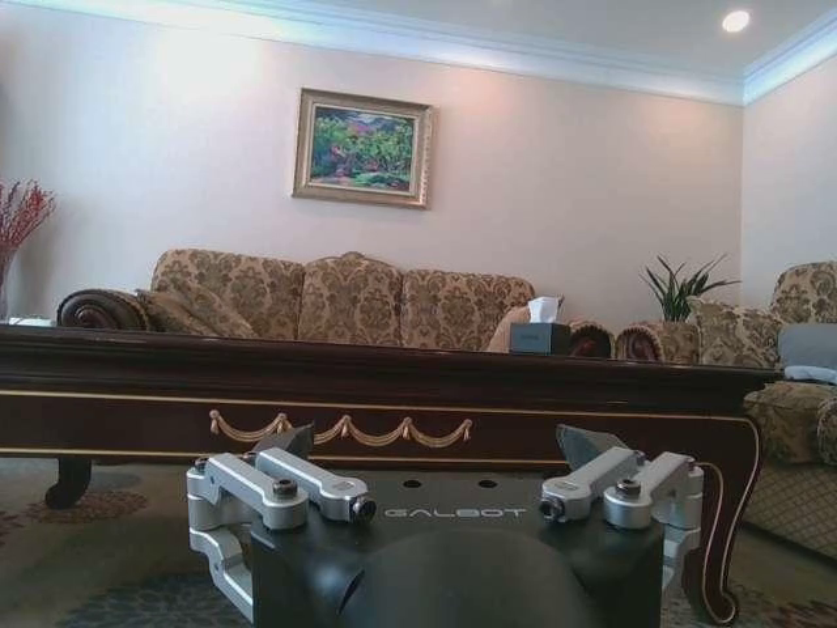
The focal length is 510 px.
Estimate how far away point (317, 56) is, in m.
3.057
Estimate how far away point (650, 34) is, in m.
3.110
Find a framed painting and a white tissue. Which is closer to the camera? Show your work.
Framed painting: pixel (361, 147), depth ≈ 305.6 cm
White tissue: pixel (544, 306), depth ≈ 134.8 cm
Comparison: 134.8 < 305.6
Closer: white tissue
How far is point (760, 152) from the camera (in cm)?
333.0
